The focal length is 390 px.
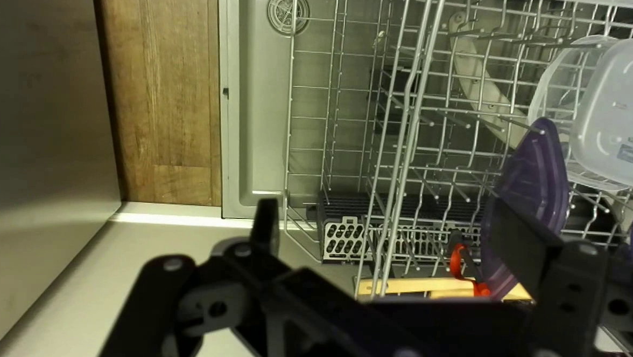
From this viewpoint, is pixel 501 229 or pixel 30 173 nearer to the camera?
pixel 501 229

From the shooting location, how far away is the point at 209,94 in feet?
3.292

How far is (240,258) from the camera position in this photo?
0.112 m

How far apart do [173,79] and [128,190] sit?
1.110 ft

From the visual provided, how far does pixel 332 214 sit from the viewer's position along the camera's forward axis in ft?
2.424

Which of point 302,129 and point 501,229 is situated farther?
point 302,129

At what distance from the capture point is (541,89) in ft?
1.391

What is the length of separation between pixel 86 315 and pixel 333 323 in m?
0.804

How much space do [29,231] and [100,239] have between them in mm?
290

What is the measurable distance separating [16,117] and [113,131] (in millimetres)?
419

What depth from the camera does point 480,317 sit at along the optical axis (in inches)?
3.63

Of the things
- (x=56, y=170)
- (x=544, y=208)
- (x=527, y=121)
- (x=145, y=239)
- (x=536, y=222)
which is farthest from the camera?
(x=145, y=239)

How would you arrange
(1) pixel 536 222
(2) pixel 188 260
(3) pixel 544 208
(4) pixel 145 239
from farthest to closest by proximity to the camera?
(4) pixel 145 239 → (3) pixel 544 208 → (1) pixel 536 222 → (2) pixel 188 260

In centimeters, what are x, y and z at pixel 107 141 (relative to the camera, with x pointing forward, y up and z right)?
(93.3, 8.8, -49.6)

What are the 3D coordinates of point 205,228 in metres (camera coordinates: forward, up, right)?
(1.022, -0.130, -0.288)

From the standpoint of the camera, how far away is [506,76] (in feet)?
1.663

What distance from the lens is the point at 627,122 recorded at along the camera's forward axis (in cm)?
38.5

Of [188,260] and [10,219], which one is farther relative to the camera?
[10,219]

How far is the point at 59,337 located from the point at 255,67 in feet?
1.984

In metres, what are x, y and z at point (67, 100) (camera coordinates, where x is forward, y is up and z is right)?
(0.746, 0.149, -0.474)

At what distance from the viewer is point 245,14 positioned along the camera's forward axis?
0.760 m

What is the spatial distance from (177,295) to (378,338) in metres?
0.051

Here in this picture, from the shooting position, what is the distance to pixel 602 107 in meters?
0.380
